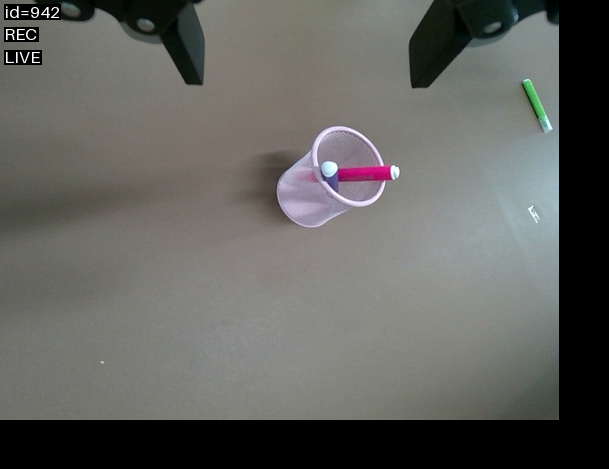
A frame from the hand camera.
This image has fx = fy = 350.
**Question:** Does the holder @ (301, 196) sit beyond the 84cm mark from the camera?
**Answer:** No

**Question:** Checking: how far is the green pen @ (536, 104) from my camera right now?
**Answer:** 77.4cm

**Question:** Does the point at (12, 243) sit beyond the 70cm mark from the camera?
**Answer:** No

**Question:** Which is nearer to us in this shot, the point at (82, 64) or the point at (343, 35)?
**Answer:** The point at (82, 64)

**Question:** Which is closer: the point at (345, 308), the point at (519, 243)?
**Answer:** The point at (345, 308)

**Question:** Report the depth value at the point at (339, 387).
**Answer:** 38.5cm

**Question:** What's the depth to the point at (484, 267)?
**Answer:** 54.5cm

